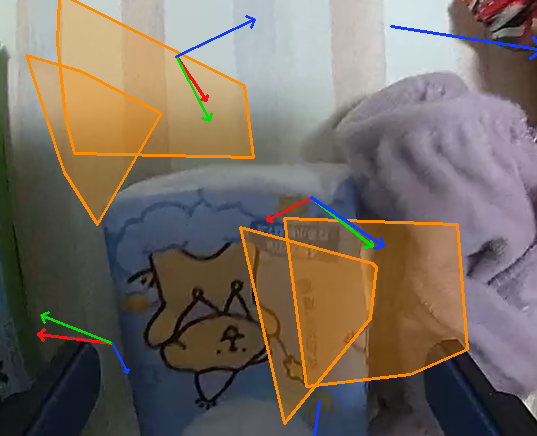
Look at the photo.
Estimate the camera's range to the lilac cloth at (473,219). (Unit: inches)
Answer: ~3.5 inches.
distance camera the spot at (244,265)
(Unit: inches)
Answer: ~3.8 inches.
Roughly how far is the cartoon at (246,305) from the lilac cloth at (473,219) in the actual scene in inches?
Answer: ~2.0 inches.
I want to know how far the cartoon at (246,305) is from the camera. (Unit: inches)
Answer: ~3.8 inches.
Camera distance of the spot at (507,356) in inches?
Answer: ~3.8 inches.
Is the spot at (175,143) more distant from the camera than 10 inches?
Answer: No.
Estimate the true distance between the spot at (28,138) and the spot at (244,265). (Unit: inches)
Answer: ~3.0 inches.
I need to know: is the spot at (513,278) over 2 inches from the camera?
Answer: Yes.
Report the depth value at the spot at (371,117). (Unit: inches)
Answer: ~3.8 inches.
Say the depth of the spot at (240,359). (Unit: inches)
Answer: ~3.9 inches.
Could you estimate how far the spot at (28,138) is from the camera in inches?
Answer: ~4.8 inches.
